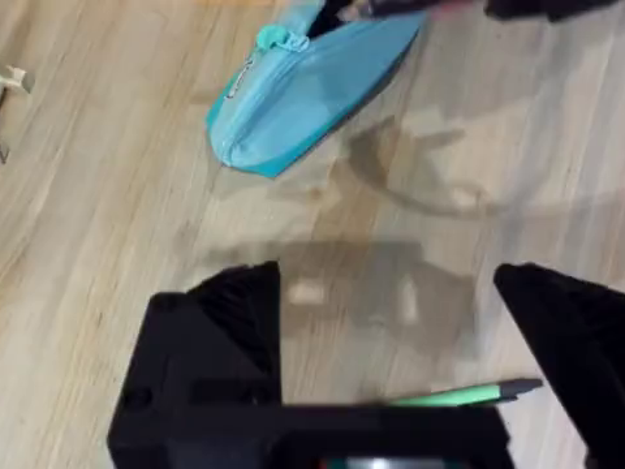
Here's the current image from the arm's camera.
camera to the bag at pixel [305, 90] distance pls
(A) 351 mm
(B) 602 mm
A
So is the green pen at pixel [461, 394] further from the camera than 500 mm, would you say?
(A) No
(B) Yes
A
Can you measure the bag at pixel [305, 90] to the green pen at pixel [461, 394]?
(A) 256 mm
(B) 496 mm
A
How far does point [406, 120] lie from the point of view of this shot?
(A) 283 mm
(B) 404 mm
B
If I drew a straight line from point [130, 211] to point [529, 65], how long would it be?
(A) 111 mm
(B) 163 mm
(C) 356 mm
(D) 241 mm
C
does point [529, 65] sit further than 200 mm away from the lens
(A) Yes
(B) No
A
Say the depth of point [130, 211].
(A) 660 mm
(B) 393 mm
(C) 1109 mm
B
